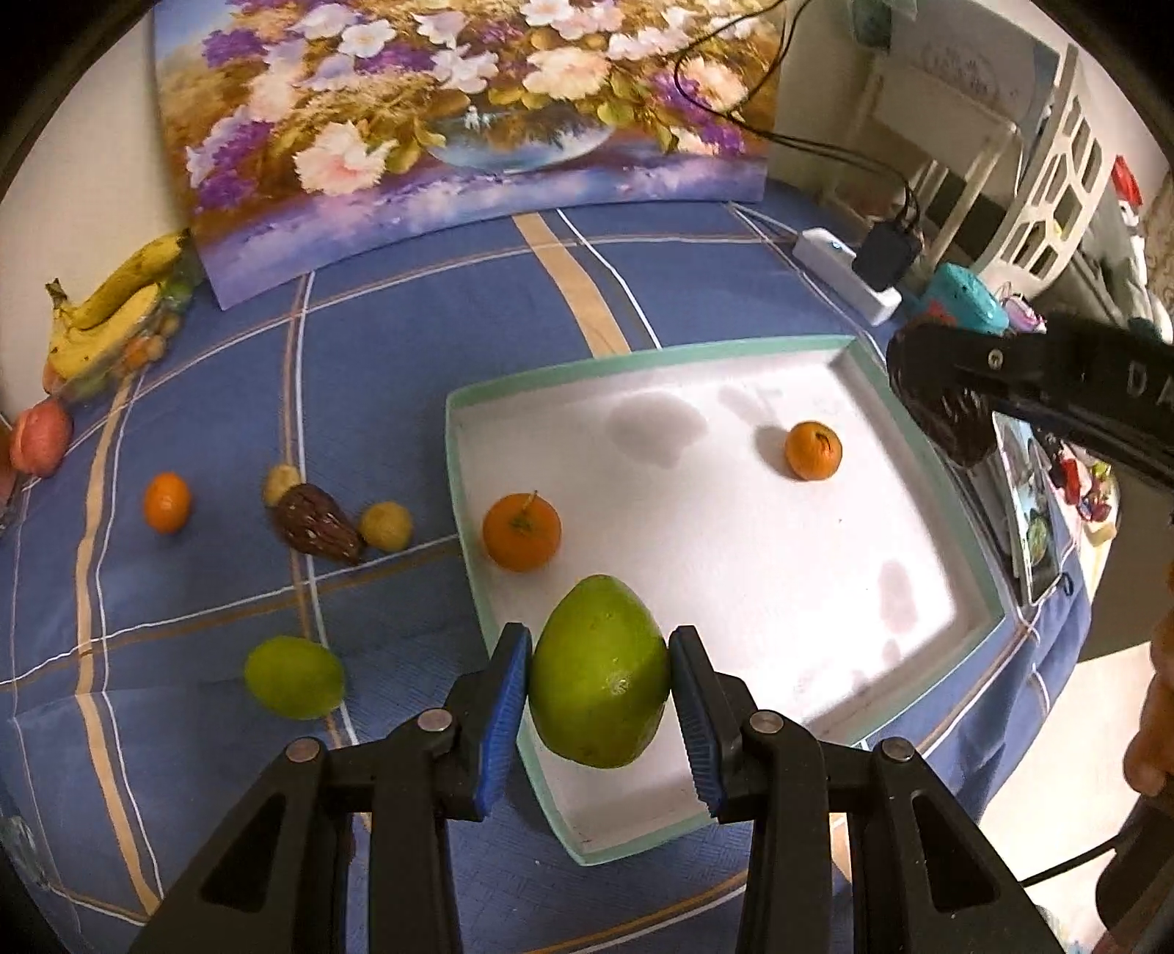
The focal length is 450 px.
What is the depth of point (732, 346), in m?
0.257
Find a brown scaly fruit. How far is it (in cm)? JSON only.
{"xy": [307, 518], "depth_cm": 18.8}
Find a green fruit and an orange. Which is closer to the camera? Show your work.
Green fruit: pixel (601, 657), depth ≈ 10.7 cm
Orange: pixel (523, 528), depth ≈ 19.1 cm
Compare the depths: 10.7 < 19.1
Closer to the camera: green fruit
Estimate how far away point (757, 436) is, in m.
0.261
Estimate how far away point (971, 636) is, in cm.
21.2
